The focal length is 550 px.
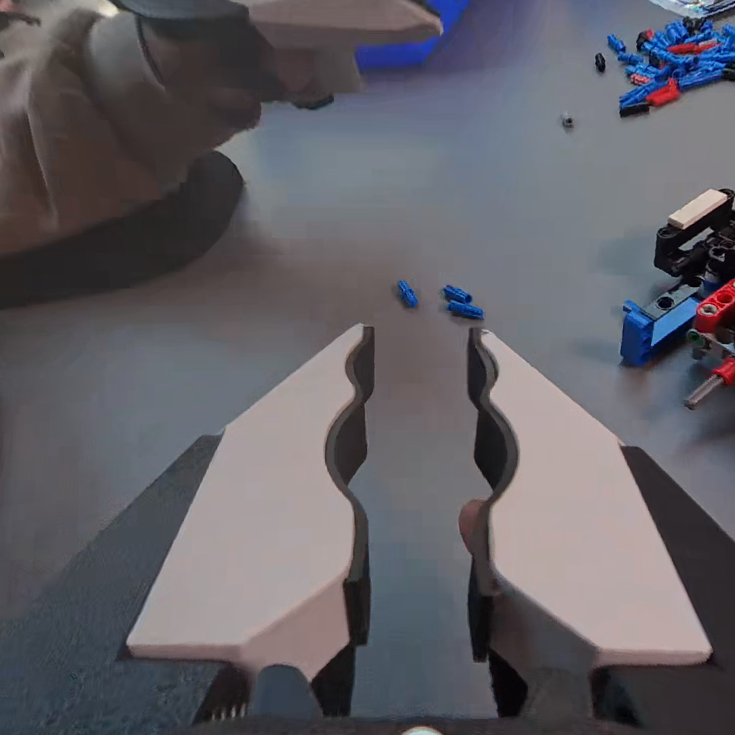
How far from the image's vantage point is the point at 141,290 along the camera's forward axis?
13.15 inches

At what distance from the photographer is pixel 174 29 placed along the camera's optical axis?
208 millimetres

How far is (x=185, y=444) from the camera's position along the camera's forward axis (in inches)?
9.63

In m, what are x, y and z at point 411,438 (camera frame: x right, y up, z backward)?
(0.019, -0.028, -0.210)

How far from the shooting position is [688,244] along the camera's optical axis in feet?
0.741

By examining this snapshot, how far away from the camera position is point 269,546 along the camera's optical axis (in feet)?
0.250

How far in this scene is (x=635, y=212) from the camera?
25.2 cm

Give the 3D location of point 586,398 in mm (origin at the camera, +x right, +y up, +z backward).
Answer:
(83, -12, -197)

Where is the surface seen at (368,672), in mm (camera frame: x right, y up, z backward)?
(2, -92, -161)

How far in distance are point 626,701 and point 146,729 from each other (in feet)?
0.167

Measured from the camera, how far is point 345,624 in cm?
7.2

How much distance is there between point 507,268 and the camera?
25.4 cm

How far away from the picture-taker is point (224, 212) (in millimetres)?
355
